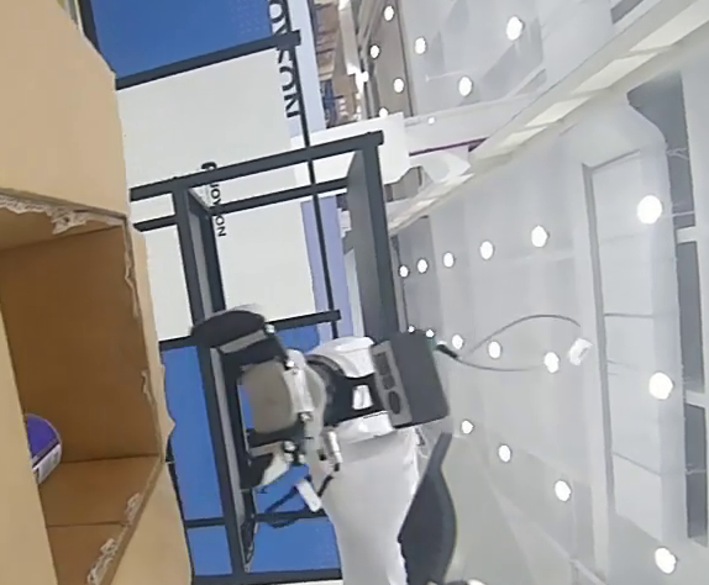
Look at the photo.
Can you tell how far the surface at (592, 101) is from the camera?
552cm.
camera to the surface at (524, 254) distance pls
637cm.
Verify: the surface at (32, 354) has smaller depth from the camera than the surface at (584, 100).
Yes.
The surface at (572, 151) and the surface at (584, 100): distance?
50cm.
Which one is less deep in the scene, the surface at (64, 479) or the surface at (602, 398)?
The surface at (64, 479).
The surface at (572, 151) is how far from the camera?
591cm.
